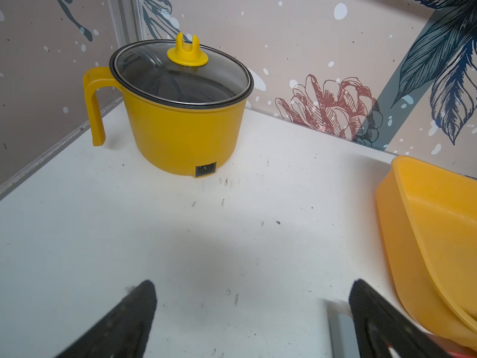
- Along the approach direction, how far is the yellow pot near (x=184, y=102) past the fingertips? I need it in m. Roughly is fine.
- 0.16 m
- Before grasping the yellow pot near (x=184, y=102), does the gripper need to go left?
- yes
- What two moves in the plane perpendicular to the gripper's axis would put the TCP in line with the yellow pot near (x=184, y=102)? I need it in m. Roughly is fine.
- 0.07 m left, 0.06 m up
